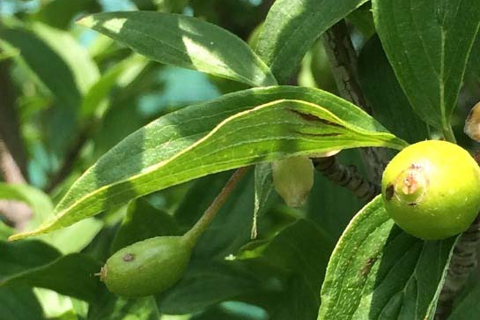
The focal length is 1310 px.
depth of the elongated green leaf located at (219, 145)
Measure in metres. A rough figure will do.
0.15 m
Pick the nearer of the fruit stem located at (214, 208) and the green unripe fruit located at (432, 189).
The green unripe fruit
